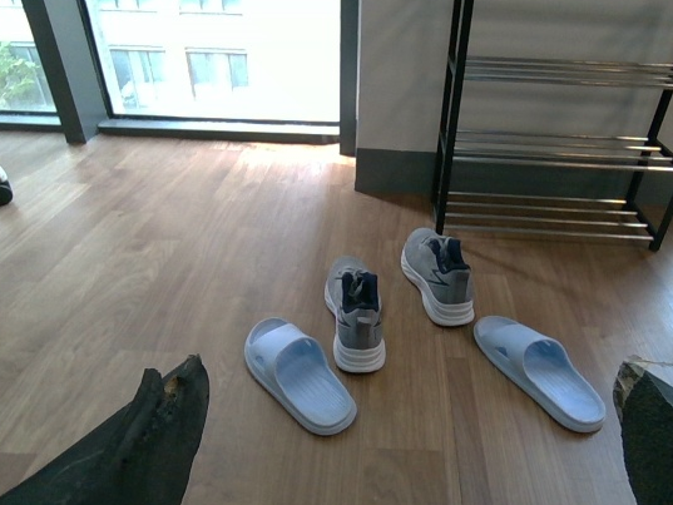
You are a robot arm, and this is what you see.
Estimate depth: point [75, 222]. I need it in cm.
129.3
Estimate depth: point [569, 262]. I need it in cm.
106.0
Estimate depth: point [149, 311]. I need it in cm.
95.6
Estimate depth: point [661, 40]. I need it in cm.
103.6
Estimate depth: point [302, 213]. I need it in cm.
130.4
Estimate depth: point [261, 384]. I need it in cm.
78.8
